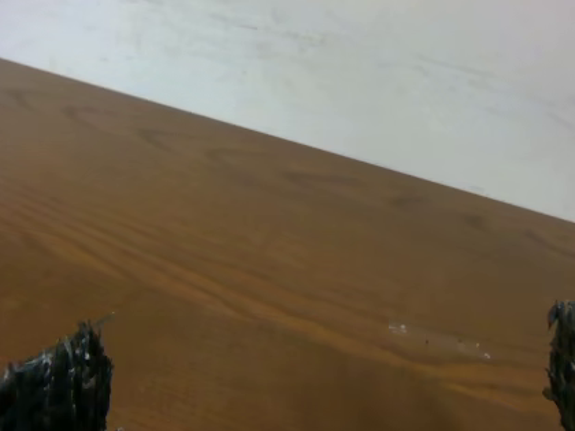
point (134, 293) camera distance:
13.5in
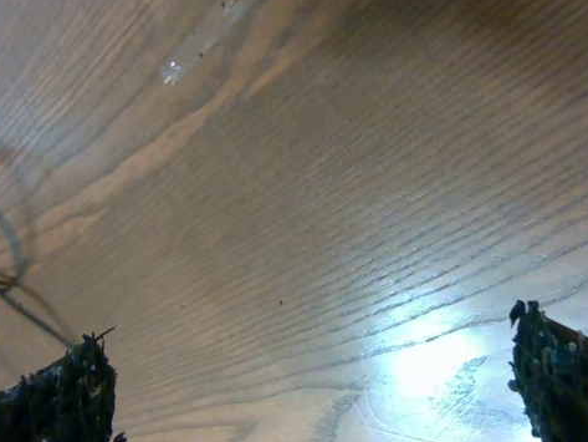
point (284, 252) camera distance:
9.5in
